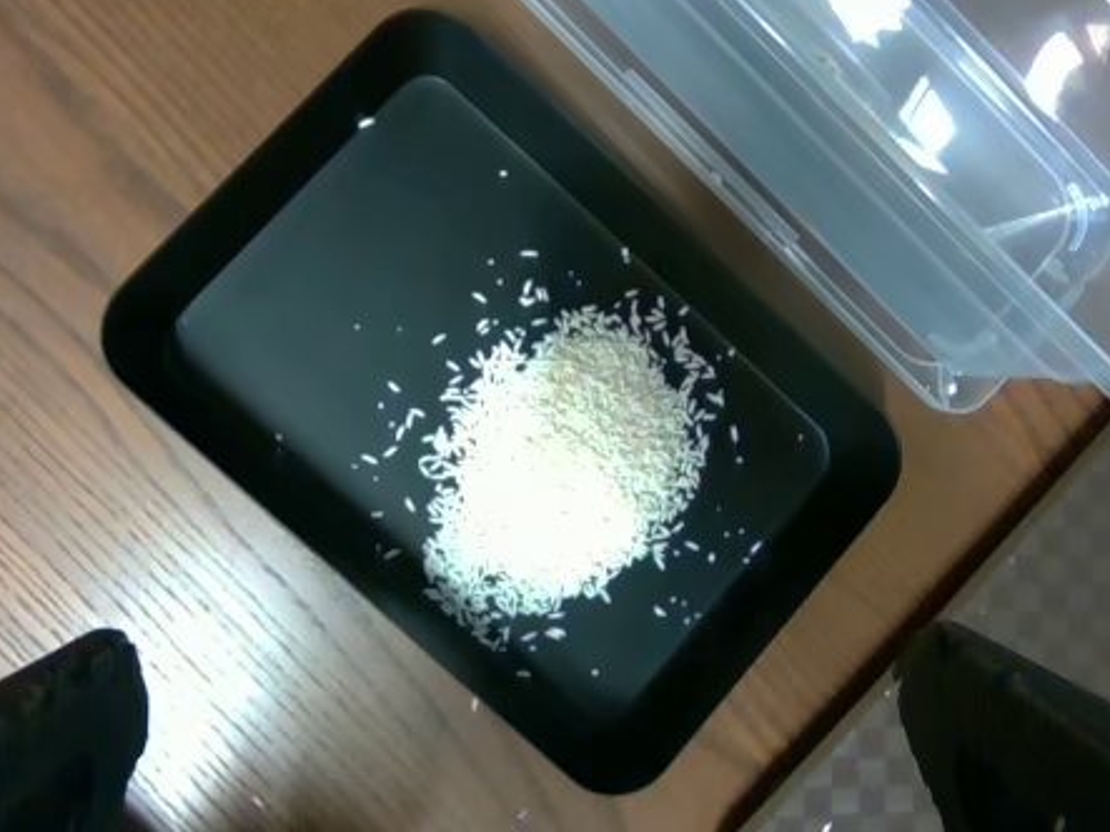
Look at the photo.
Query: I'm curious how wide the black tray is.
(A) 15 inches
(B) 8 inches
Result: B
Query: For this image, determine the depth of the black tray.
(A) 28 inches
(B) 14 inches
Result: B
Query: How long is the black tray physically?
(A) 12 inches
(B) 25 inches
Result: A
